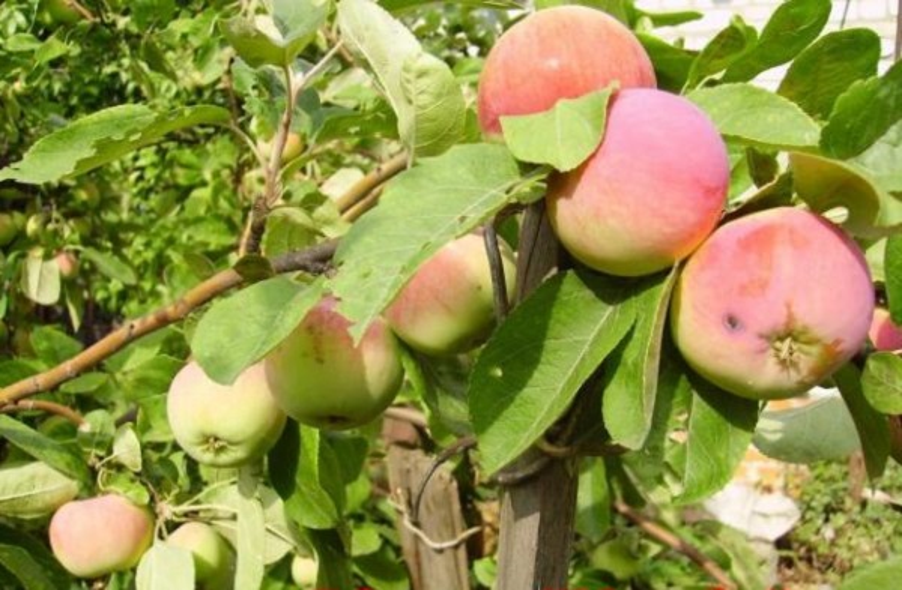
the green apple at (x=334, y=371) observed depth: 29.4 inches
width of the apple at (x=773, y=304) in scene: 3.0 inches
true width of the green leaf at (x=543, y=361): 1.5 inches
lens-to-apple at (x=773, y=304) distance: 24.0 inches
